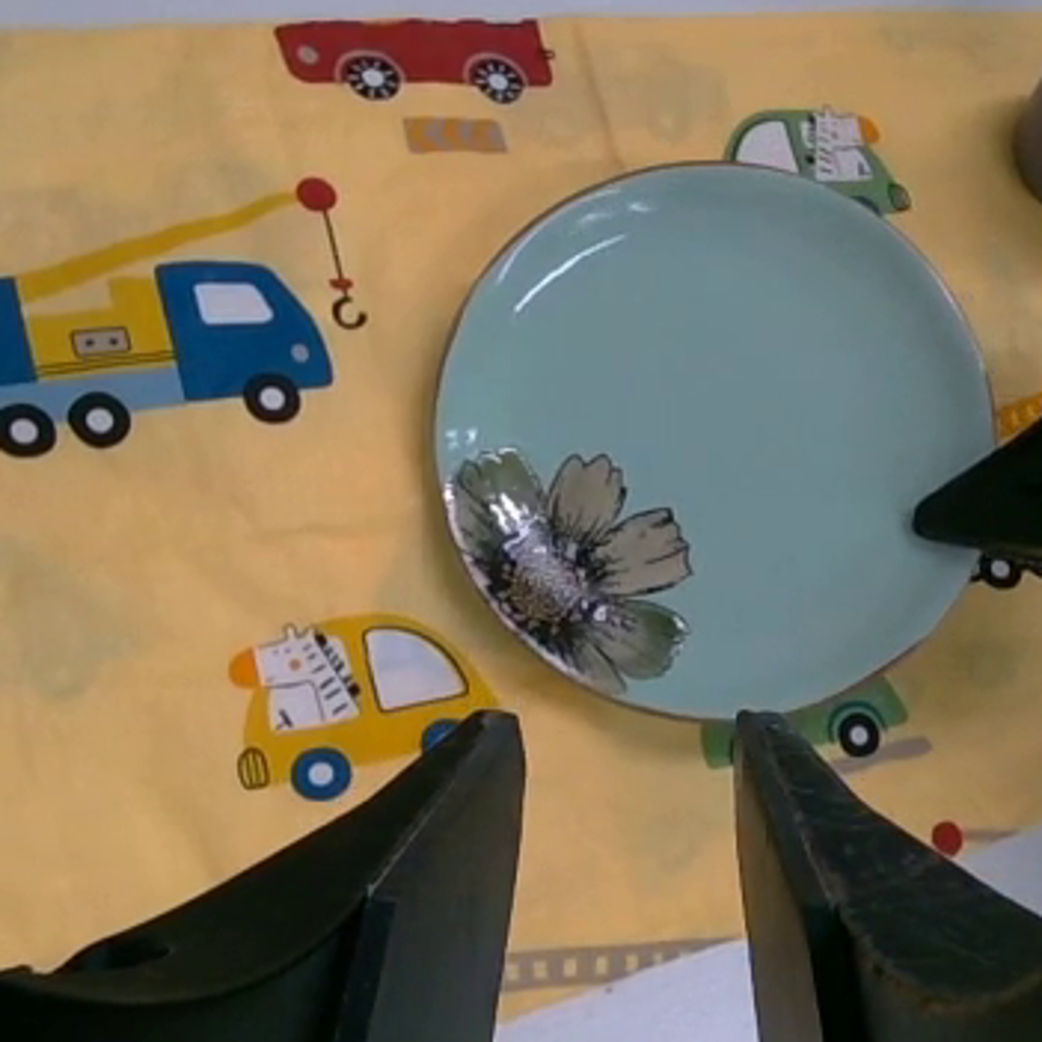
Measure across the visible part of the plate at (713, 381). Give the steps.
Physical size ~ 21.3 cm
Edge pixels: (715, 164), (715, 716)
Apparent size = 716 - 164 = 552 px
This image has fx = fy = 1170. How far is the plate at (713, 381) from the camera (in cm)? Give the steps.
Distance from the camera = focal length * physical size / apparent size = 1170 * 21.3 / 552 = 45.1 cm
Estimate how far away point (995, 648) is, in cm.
48.4
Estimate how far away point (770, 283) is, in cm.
46.3
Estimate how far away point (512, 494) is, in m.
0.414
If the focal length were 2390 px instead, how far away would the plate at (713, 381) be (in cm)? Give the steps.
Distance from the camera = focal length * physical size / apparent size = 2390 * 21.3 / 552 = 92.2 cm
